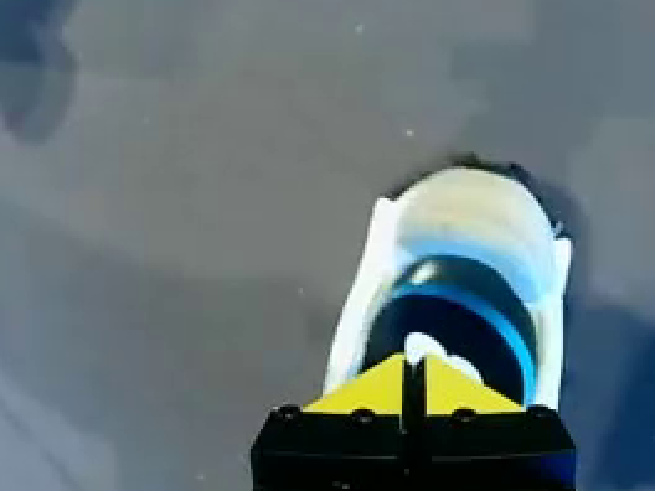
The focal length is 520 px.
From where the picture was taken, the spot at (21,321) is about 31.0 cm away.
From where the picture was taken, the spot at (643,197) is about 21.7 cm away.
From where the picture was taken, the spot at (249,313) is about 26.7 cm away.
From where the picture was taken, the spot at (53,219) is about 29.9 cm away.
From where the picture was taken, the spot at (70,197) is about 29.5 cm away.
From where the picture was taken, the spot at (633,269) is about 22.0 cm away.
